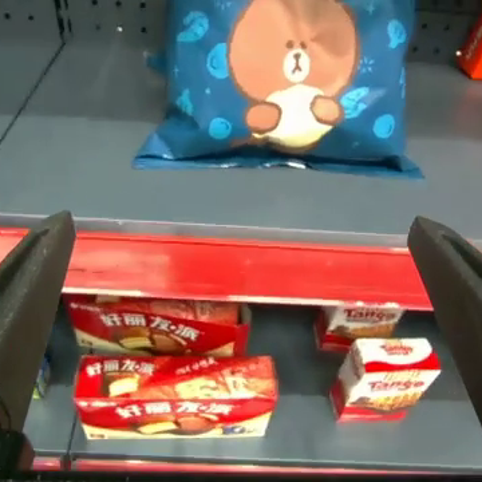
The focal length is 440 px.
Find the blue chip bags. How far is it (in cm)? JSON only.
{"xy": [276, 67], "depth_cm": 31.5}
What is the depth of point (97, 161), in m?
0.327
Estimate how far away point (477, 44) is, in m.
0.486
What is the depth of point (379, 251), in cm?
29.4
